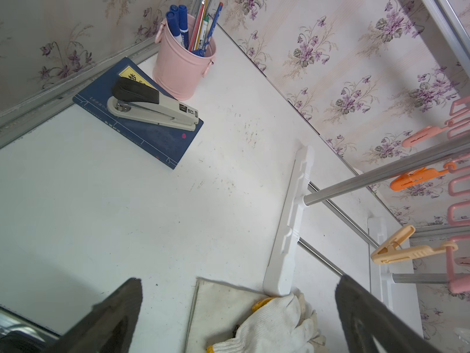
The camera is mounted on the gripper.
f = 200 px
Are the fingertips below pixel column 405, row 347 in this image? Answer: no
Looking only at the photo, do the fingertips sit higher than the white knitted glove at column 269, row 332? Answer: yes
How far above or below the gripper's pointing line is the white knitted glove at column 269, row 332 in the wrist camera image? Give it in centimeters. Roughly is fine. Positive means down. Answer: 27
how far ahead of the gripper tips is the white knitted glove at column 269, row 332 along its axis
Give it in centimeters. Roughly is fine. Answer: 12
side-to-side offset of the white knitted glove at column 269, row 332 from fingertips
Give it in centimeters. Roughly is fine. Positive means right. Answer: 5
